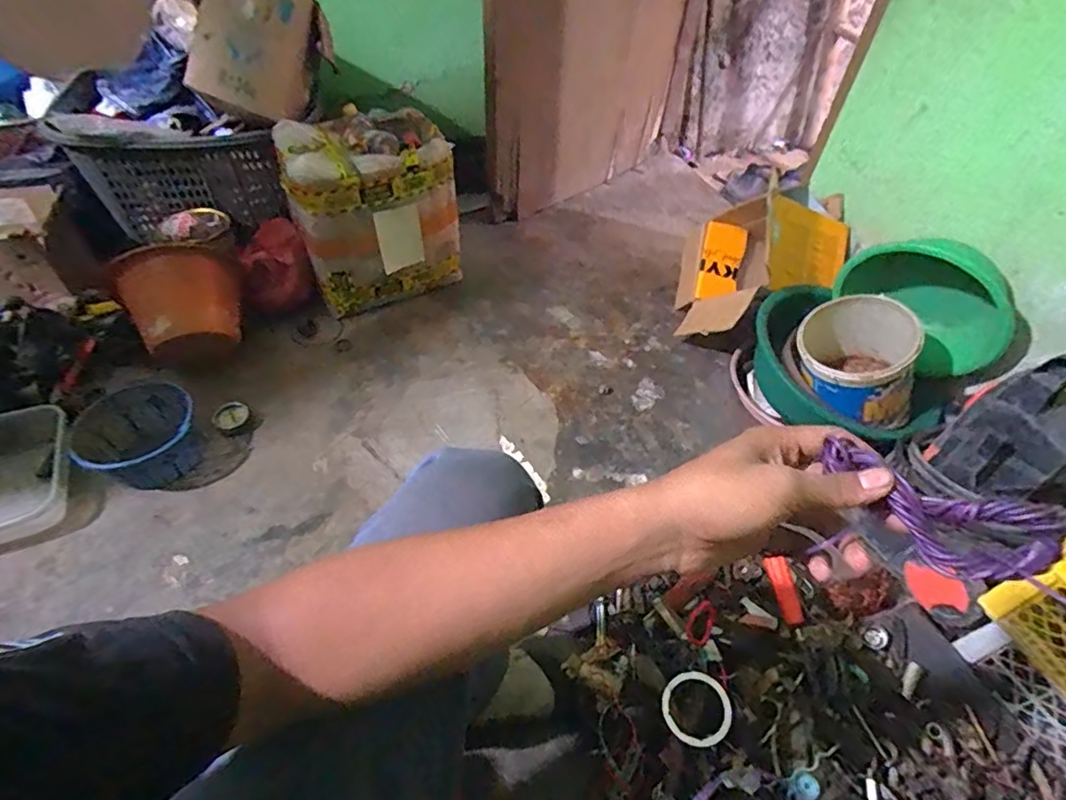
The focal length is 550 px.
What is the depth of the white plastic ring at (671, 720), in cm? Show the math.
Edge pixels: (696, 670), (696, 748)
Physical size ≈ 9.6 cm
Size in the image = 748 - 670 = 78 px
Distance = focal length × physical size / size in the image = 550 × 9.6 / 78 = 67.7 cm
